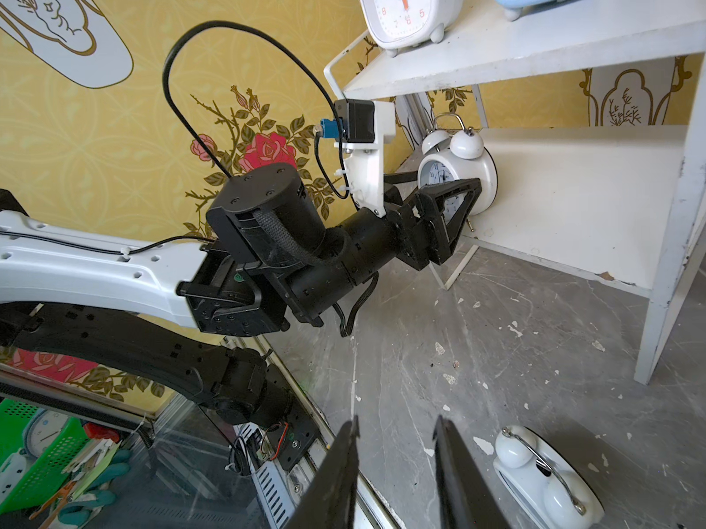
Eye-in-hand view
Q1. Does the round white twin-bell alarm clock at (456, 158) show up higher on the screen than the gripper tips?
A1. yes

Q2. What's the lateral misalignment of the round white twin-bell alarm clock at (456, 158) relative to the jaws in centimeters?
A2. 7 right

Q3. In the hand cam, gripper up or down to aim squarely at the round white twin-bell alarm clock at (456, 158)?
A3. up

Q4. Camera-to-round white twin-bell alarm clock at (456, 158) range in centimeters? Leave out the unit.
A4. 31

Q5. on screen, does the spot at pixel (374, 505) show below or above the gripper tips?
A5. below

